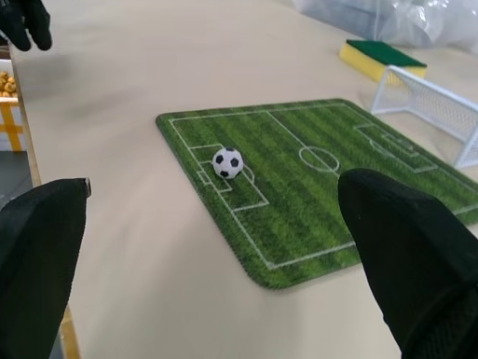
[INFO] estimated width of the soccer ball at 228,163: 2.2 centimeters.
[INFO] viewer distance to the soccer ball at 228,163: 26.7 centimeters.
